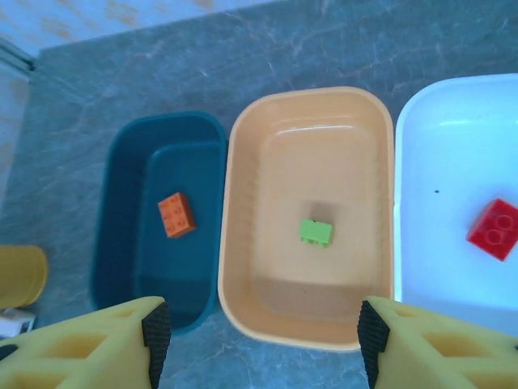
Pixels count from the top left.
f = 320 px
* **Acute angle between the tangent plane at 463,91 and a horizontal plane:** 76°
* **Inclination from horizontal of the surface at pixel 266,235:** 1°
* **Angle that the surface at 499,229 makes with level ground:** 4°
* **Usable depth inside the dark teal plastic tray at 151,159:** 6.3cm
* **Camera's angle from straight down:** 23°
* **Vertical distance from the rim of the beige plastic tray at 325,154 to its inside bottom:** 6.3cm
